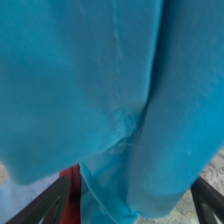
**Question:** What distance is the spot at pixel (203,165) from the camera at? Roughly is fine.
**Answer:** 6 cm

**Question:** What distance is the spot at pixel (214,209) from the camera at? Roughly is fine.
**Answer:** 6 cm

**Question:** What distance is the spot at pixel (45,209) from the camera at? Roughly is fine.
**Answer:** 8 cm

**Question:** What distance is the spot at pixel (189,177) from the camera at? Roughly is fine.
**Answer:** 7 cm

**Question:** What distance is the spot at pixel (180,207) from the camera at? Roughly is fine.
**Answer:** 23 cm

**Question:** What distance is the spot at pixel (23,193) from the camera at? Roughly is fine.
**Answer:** 25 cm

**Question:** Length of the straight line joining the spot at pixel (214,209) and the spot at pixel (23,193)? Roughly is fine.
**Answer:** 30 cm

